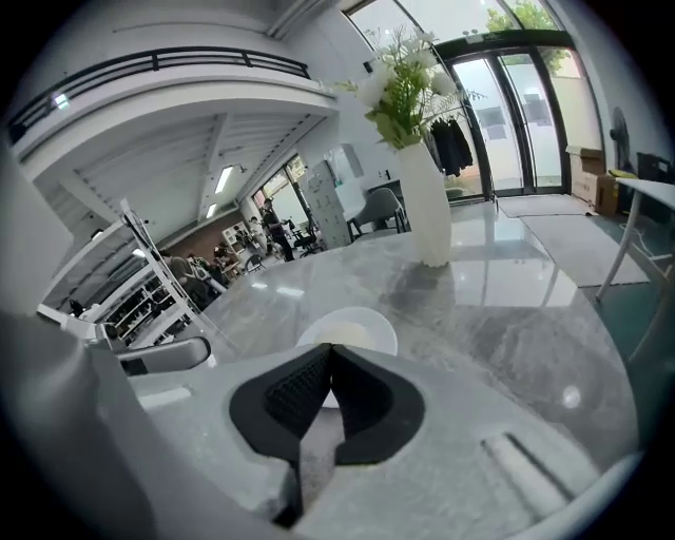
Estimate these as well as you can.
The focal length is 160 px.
Is the plate at (x=363, y=323) more in the foreground than the spot at (x=366, y=142)?
Yes.
What's the distance from my viewpoint to the spot at (x=449, y=290), in feet?
The camera is 0.7 feet from the spot at (x=449, y=290).
For this image, determine the depth of the spot at (x=209, y=208). (Unit: feet)
Approximately 13.0 feet.
I need to know: is the spot at (x=311, y=152) over 20 feet from the camera?
No.
How much distance separates the camera from the spot at (x=325, y=296), in feet?
I'd estimate 1.1 feet.
what is distance of the spot at (x=224, y=160) to the camera
(Unit: feet)
8.2 feet or so.
Along the viewing direction, how far away is the spot at (x=386, y=295), in feet?
Roughly 0.9 feet from the viewpoint.
What is the true 3D distance from the spot at (x=209, y=208) to the plate at (x=363, y=323), in feet?
18.6 feet or so.
